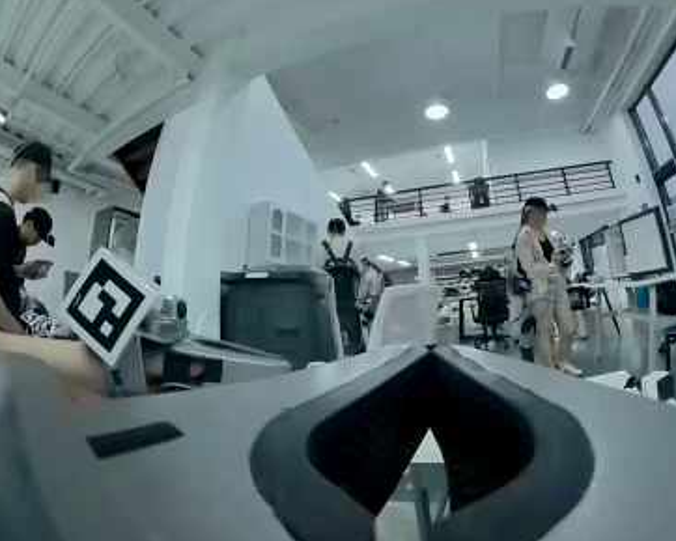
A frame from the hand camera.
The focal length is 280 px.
(1) Say the depth of pixel (523, 170).
A. 5.8 m
B. 3.7 m
C. 2.3 m
Solution: A
(2) How far does pixel (225, 90) lie from the point of view of this shot?
A. 0.4 m
B. 1.7 m
C. 0.9 m
Solution: B
(3) camera to pixel (587, 176) distance pls
A. 4.9 m
B. 9.7 m
Solution: A
(4) Do you think pixel (568, 47) or pixel (450, 222) is closer to the camera?
A. pixel (450, 222)
B. pixel (568, 47)
Solution: B
(5) From the camera's point of view, is pixel (335, 332) more than 4.6 m away?
A. No
B. Yes
Solution: A
